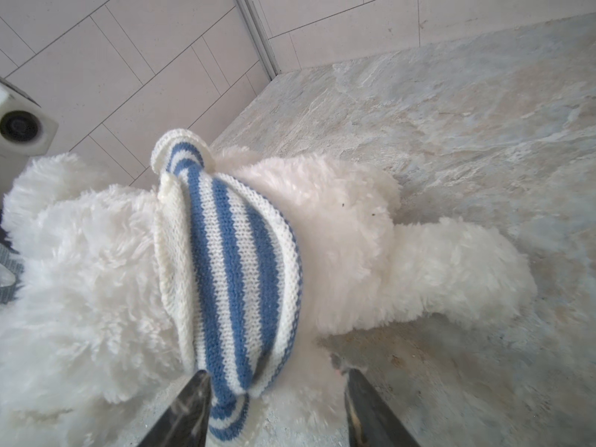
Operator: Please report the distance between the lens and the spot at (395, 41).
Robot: 20.7 in.
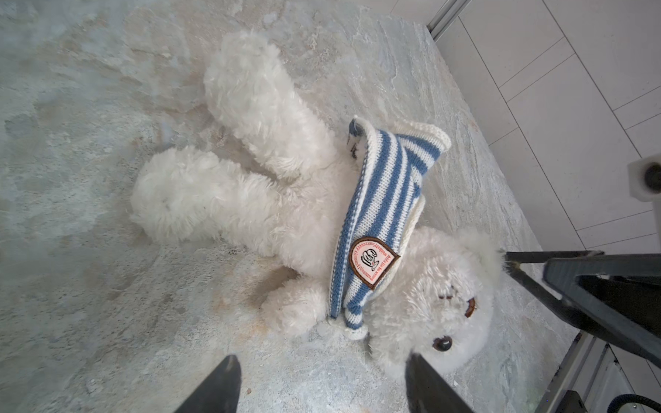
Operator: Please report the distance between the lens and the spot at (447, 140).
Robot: 9.2 in.
